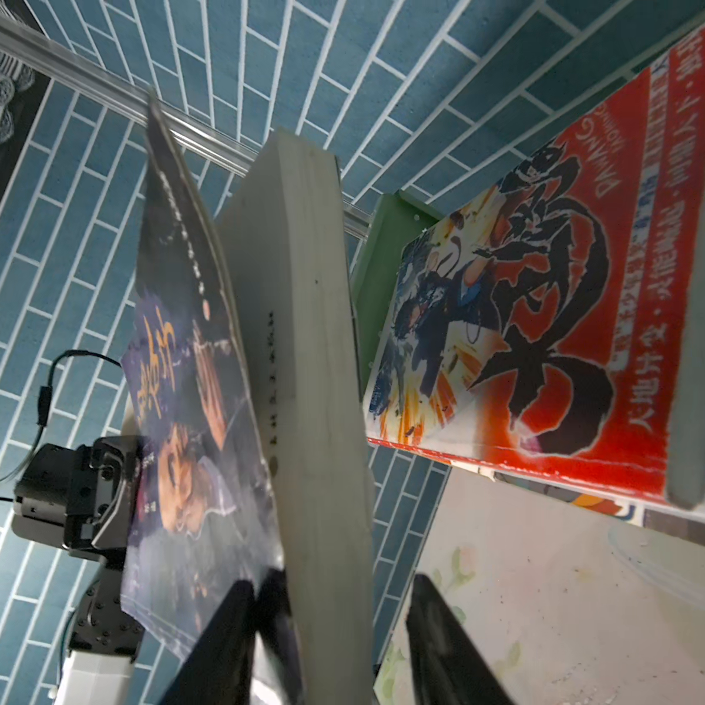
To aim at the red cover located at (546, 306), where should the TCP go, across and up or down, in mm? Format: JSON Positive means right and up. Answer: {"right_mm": 94, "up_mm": 35}
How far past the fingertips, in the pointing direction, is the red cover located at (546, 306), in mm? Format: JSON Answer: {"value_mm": 96}
